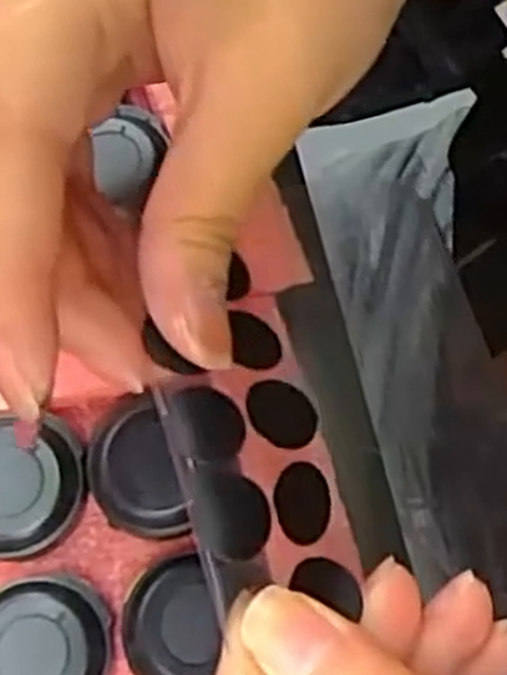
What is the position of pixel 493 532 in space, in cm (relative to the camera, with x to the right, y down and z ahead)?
(6.3, 5.1, 26.4)

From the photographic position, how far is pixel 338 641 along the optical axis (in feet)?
0.499

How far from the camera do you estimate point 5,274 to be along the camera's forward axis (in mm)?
135

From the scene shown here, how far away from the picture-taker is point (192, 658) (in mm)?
192

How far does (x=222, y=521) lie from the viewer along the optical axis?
0.155 meters

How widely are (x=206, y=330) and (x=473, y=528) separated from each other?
0.139m

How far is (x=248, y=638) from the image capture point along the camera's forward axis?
15.2 cm

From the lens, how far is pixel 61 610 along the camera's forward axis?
0.638ft

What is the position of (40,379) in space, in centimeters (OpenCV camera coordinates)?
(-3.0, 0.6, 13.7)

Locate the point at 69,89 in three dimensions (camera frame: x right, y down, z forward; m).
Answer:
(-0.025, -0.034, 0.135)

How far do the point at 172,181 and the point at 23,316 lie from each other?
0.040 m

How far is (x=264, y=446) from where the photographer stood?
166 mm

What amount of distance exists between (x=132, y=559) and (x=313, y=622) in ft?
0.214

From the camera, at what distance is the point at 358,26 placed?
0.559 ft

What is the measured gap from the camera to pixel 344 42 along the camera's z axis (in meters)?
0.168

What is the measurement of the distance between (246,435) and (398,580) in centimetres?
3.6
